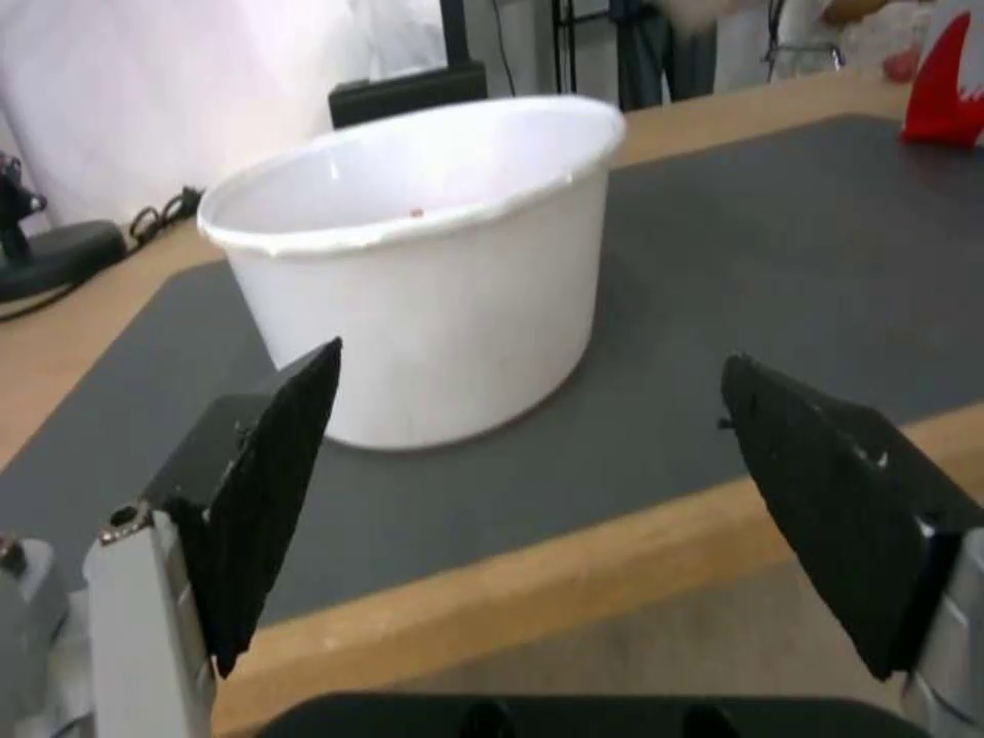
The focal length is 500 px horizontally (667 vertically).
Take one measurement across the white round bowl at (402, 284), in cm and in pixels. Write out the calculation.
Physical size ≈ 16.6 cm
Opposite edges: (255, 321), (600, 235)
Apparent size = √((600 − 255)² + (321 − 235)²) = 356 px
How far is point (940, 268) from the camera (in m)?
0.29
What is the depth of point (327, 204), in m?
0.35
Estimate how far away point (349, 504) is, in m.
0.22
